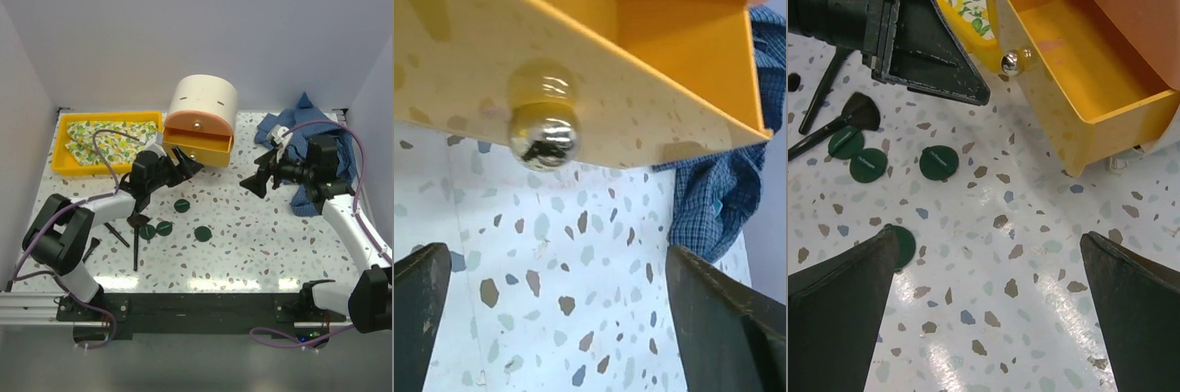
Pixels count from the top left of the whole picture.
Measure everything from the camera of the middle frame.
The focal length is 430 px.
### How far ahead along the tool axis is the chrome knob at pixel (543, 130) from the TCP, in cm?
around 1.7 cm

